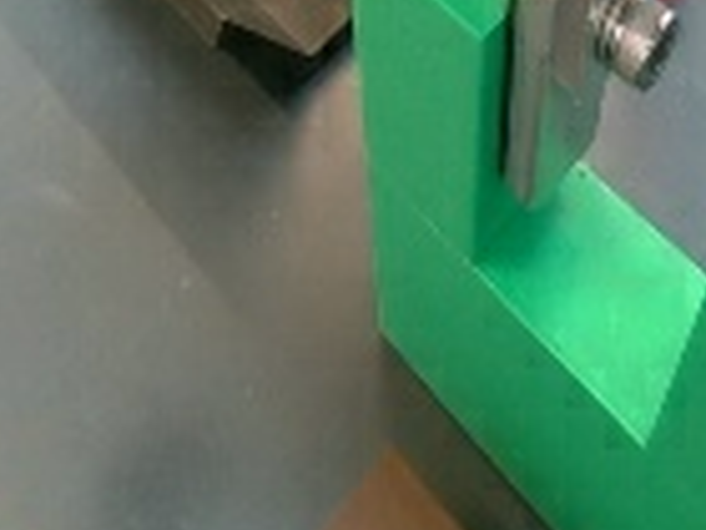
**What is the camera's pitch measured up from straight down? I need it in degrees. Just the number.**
31

